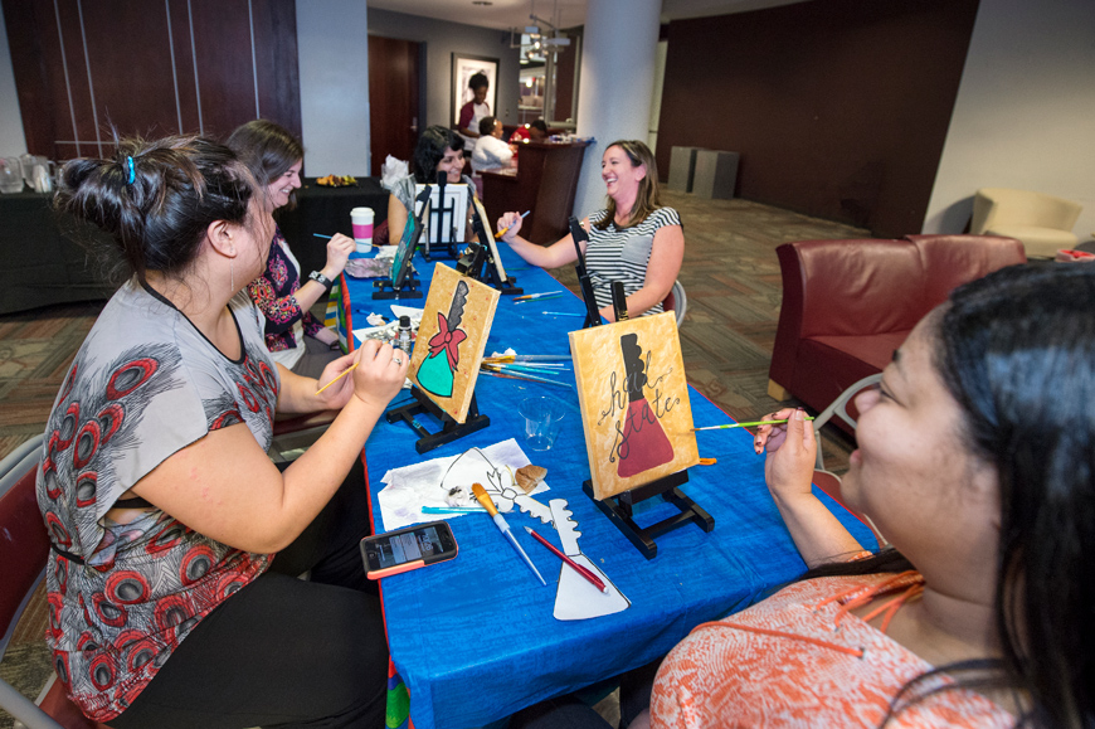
What is the distance between the camera and the black easel located at (647, 490)? Tell me briefly. The range from the camera to the black easel located at (647, 490) is 95 cm.
Let me know the length of the black easel located at (647, 490). Tell me briefly. The longest side of the black easel located at (647, 490) is approximately 46 cm.
How long does the smartphone on table measure from end to end? Tell me briefly. The span of the smartphone on table along its longest direction is 12 cm.
